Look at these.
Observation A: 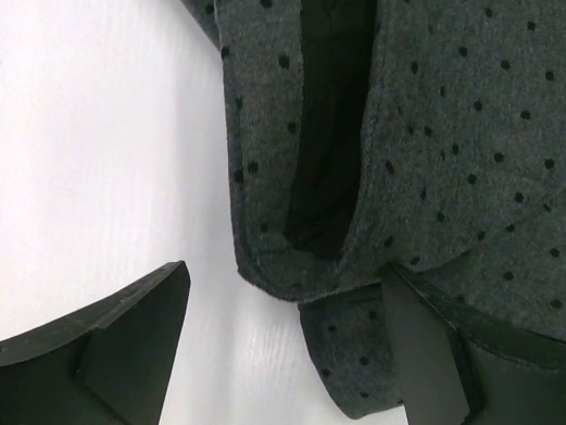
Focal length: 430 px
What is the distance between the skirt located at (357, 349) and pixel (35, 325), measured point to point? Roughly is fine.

18 cm

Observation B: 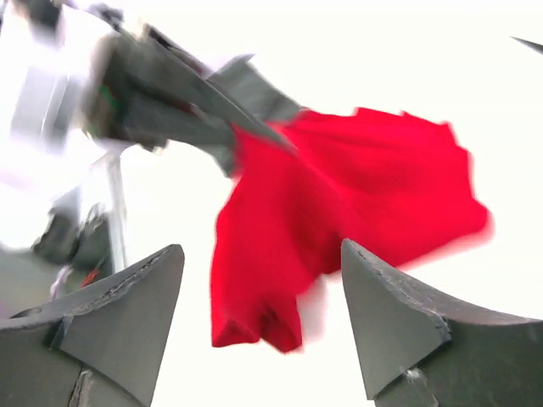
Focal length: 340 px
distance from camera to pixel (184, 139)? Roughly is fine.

21 cm

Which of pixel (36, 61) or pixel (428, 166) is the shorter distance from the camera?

pixel (36, 61)

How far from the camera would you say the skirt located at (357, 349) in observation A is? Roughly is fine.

21 cm

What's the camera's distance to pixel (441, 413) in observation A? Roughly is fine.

9 cm

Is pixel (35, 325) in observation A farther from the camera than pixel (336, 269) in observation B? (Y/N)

N

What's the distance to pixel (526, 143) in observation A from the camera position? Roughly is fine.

18 cm

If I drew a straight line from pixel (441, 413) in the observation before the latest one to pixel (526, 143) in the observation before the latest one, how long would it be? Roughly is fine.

14 cm

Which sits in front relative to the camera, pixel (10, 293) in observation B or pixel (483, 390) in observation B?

pixel (483, 390) in observation B

